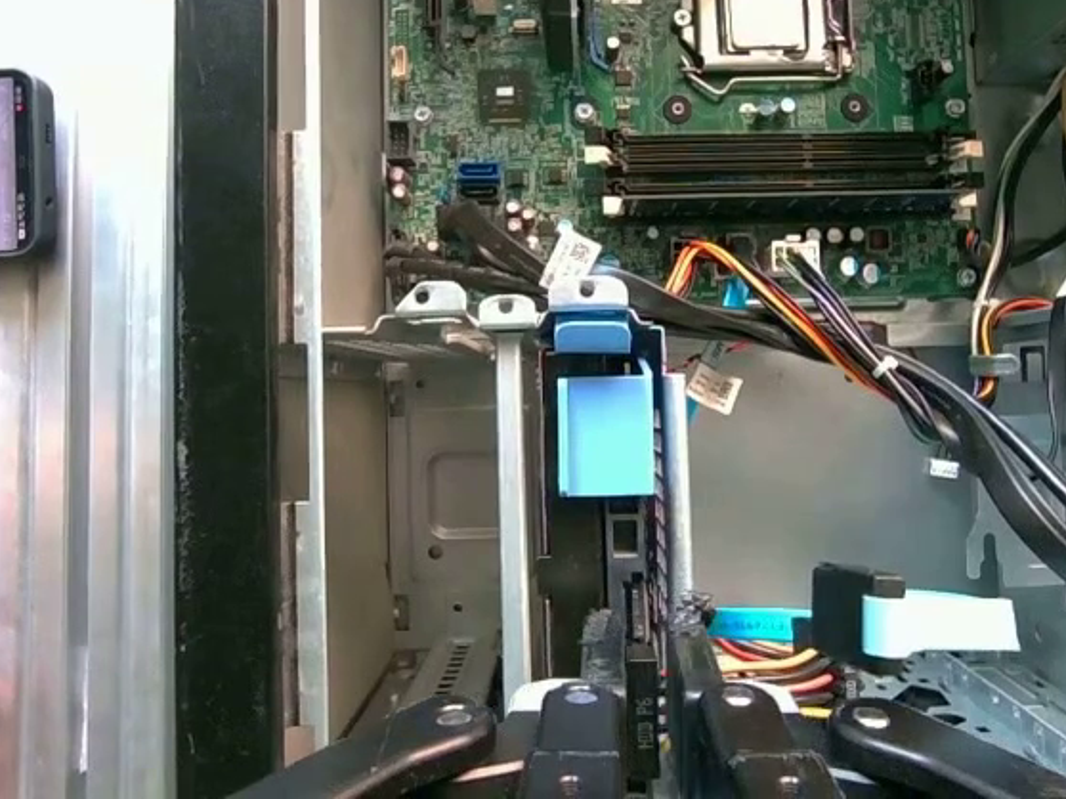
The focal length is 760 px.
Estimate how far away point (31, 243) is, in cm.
30.2
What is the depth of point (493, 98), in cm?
30.9
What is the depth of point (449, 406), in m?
0.316
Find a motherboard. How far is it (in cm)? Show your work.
Location: (648, 64)
Endpoints: (388, 91), (967, 91)
Apparent span = 967 - 388 = 579 px
Physical span ≈ 24.3 cm
Distance = focal length × physical span / apparent span = 760 × 24.3 / 579 = 31.9 cm
